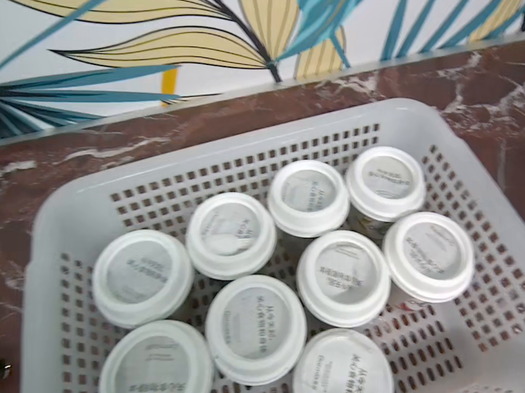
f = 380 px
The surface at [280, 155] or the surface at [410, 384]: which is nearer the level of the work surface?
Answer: The surface at [410, 384].
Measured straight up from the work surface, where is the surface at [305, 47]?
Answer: 26 mm.
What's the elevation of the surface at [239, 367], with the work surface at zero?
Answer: 88 mm.
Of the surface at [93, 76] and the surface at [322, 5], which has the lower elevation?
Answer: The surface at [93, 76].
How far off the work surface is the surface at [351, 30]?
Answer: 38 mm.
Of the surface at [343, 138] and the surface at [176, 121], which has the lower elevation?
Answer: The surface at [176, 121].
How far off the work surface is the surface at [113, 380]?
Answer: 84 mm.
